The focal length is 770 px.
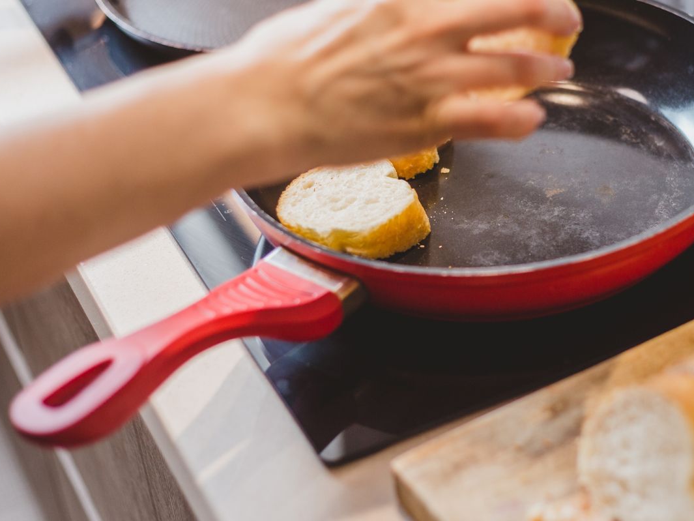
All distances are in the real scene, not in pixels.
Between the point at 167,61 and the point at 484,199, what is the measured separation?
0.48 metres

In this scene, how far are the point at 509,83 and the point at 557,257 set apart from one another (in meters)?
0.24

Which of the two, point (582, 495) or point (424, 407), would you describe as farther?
point (424, 407)

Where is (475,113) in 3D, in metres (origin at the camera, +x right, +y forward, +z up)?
(0.08, 0.48, 0.09)

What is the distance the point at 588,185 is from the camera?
2.58 feet

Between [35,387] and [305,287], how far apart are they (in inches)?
7.9

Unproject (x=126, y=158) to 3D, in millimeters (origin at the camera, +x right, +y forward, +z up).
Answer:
(-123, 430, 57)

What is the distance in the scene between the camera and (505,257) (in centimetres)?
71

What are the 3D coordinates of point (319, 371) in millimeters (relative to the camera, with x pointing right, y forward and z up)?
(-22, 614, -88)

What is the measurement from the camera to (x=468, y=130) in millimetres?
490

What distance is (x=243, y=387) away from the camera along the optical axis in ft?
2.01

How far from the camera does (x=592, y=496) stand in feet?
1.60

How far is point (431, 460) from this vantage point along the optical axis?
1.66ft

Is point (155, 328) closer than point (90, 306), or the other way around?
point (155, 328)

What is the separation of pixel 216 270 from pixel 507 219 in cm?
28

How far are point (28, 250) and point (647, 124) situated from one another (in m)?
0.70

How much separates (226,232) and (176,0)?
1.65 ft

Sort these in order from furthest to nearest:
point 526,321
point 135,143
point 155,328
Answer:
point 526,321 > point 155,328 > point 135,143

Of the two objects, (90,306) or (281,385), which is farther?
(90,306)

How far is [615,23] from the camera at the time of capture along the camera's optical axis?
955mm

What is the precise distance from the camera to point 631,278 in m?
0.60

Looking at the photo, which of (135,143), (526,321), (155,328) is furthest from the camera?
(526,321)

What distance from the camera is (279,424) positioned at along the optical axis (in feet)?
1.91
